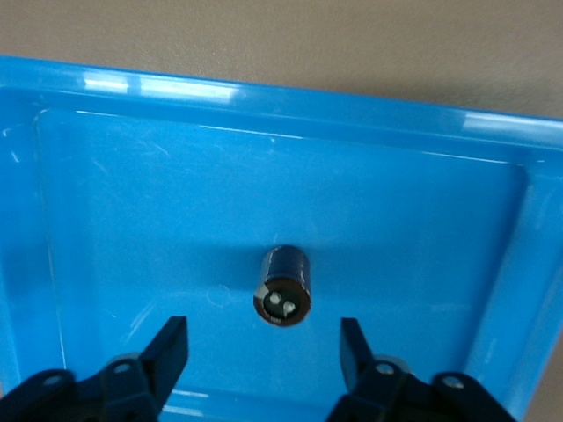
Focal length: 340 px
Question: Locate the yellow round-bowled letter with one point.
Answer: I don't see the yellow round-bowled letter anywhere in the frame.

